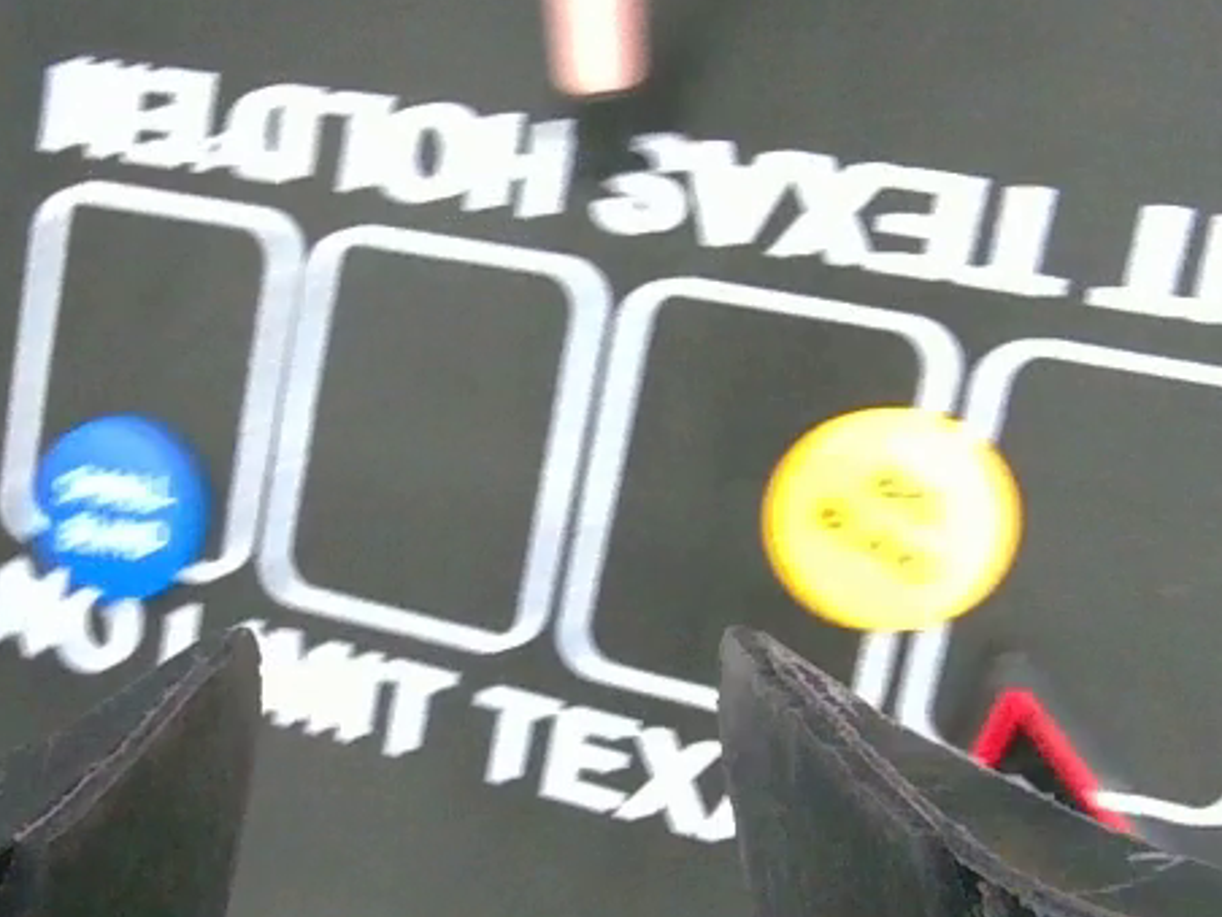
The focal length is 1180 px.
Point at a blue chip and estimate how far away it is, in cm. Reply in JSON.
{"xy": [114, 482], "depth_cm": 30.5}
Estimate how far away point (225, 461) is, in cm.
30.1
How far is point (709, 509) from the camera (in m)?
0.269
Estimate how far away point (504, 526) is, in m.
0.282
